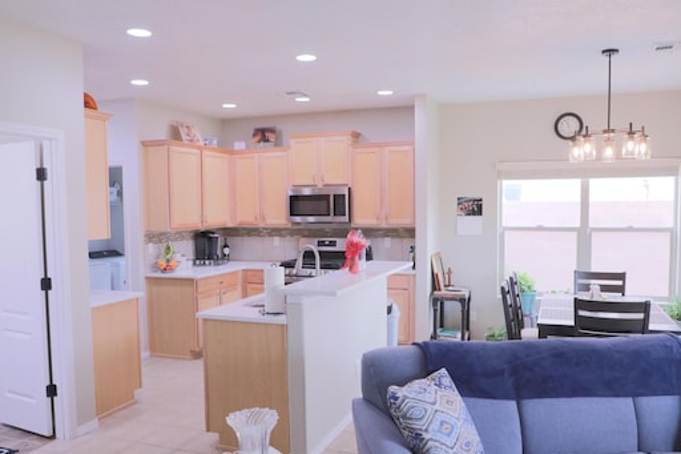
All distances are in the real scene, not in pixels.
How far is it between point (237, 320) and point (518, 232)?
3.95 metres

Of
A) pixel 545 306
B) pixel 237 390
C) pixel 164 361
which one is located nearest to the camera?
pixel 237 390

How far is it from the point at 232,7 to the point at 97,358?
8.73 ft

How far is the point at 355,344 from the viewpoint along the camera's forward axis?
4225 mm

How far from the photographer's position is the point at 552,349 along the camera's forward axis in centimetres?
275

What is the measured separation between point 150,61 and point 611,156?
137 inches

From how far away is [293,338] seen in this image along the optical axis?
11.1ft

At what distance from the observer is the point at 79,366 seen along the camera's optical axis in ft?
12.7

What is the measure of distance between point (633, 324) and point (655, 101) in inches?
126

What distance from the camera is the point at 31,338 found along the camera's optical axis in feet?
12.6

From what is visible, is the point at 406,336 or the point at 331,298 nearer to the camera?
the point at 331,298

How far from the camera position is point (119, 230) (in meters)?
7.79

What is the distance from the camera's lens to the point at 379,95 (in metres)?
5.88

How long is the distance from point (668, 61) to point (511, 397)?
3.41 meters

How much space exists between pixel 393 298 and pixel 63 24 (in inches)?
157

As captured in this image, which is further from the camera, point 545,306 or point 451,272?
point 451,272

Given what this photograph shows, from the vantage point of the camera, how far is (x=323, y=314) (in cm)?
366

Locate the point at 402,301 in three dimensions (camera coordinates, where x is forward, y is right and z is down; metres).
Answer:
(6.09, 0.66, 0.80)

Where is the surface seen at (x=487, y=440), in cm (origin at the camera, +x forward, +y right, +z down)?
(254, 66, 96)

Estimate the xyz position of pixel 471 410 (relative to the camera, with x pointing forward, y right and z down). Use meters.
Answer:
(2.58, 0.60, 0.84)

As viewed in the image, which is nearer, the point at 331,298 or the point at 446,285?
the point at 331,298

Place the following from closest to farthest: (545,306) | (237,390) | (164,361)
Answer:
(237,390) < (545,306) < (164,361)

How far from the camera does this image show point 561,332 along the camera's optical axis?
4154mm
